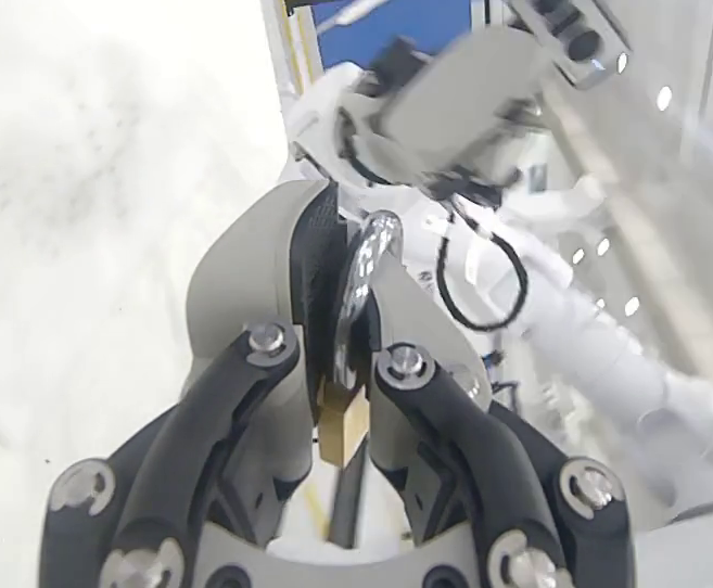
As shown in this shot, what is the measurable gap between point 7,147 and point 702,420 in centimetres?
70.4

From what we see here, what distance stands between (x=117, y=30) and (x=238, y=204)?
0.821ft

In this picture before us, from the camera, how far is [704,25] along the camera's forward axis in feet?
24.071

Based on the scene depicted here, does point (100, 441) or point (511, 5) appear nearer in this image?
point (511, 5)

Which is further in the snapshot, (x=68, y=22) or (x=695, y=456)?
(x=695, y=456)

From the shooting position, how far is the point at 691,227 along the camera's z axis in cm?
853.0

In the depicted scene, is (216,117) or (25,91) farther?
(216,117)

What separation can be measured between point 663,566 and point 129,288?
0.494m

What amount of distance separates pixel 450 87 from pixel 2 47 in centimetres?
22.3

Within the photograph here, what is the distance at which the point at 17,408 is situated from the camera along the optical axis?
0.266 m

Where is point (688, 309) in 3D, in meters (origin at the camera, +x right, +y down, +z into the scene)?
(5.171, 0.251, 8.079)

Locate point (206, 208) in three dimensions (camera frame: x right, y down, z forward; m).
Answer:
(-0.141, -0.080, 0.481)

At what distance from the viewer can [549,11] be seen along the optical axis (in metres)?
0.247

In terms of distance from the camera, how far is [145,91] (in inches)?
14.54

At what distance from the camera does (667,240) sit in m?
8.606

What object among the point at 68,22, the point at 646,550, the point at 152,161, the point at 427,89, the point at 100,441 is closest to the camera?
the point at 427,89

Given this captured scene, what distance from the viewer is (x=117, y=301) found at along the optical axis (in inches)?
13.66

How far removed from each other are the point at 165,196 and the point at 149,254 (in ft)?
0.166

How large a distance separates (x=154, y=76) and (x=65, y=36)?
0.099 metres

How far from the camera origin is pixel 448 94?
0.228 metres

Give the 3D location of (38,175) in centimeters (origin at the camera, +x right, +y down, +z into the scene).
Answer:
(-17.2, -6.3, 26.9)

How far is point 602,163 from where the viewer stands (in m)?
9.220

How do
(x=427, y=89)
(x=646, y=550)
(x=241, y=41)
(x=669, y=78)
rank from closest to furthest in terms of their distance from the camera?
(x=427, y=89), (x=646, y=550), (x=241, y=41), (x=669, y=78)
